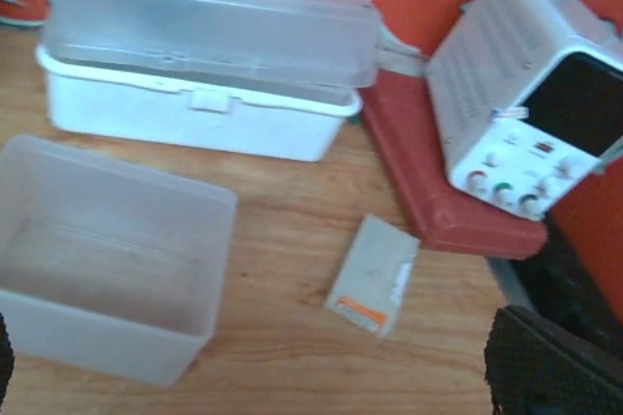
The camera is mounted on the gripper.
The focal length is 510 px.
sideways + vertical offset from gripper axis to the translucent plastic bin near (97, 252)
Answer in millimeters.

105 mm to the left and 144 mm down

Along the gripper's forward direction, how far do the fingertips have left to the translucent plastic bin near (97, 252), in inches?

approx. 8.3 in

